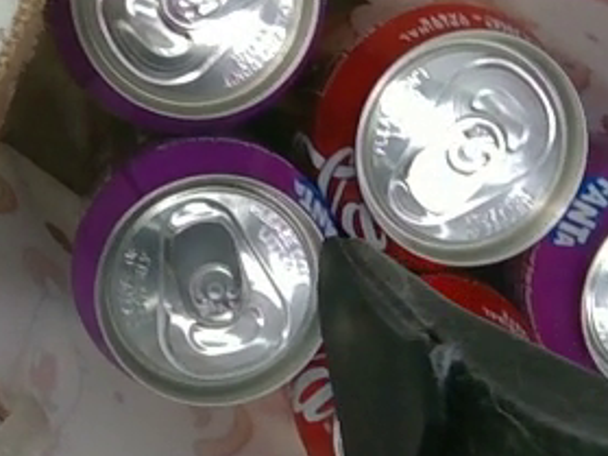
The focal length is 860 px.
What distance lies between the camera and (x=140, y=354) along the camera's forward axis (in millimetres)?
197

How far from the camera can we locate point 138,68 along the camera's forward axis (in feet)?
0.589

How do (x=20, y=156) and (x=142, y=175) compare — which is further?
(x=20, y=156)

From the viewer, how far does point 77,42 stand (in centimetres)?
17.5

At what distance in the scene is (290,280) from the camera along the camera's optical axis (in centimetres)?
20.0

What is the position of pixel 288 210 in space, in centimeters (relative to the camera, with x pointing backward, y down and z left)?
(-19.6, -0.4, 0.4)

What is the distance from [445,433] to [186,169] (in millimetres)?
112

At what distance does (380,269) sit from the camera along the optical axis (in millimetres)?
127

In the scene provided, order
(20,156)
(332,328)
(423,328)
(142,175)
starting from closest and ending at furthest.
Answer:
(423,328)
(332,328)
(142,175)
(20,156)

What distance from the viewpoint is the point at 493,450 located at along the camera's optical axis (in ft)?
0.259

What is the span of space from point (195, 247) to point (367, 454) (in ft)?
0.272

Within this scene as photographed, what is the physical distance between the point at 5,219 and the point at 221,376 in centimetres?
7.6

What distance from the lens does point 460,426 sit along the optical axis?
0.087 m

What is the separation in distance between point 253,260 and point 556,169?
0.074 metres

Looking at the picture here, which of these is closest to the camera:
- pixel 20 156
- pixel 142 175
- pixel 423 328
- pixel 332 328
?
pixel 423 328

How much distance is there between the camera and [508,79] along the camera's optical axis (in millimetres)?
202

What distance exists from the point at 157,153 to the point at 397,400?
0.103m

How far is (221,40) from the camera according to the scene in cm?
18.3

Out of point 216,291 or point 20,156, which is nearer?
point 216,291

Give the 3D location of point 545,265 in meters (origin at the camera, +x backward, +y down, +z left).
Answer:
(-0.226, 0.009, -0.059)

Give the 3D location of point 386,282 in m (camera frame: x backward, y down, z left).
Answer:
(-0.121, 0.007, -0.011)

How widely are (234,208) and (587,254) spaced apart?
8.9 centimetres

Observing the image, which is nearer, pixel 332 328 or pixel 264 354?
pixel 332 328
